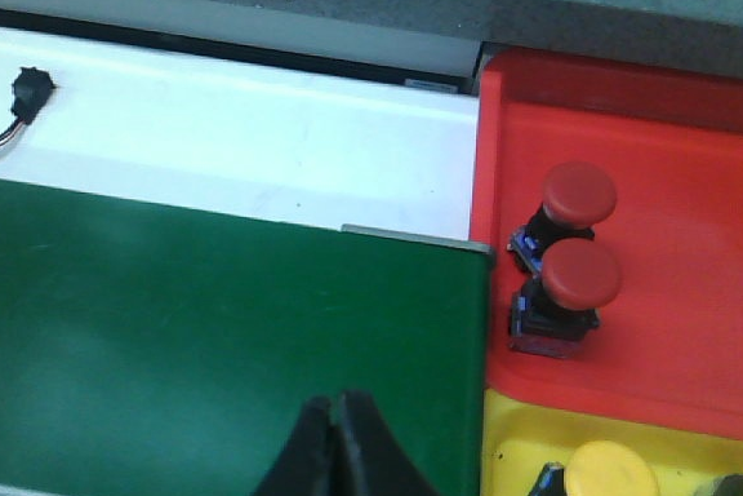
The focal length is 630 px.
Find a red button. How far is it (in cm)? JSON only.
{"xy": [582, 275], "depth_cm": 30.5}
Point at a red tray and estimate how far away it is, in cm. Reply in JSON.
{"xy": [664, 362], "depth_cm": 36.5}
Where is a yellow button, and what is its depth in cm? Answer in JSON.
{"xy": [613, 492], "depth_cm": 25.9}
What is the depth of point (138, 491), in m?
0.262
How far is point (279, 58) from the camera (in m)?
0.473
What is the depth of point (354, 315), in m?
0.302
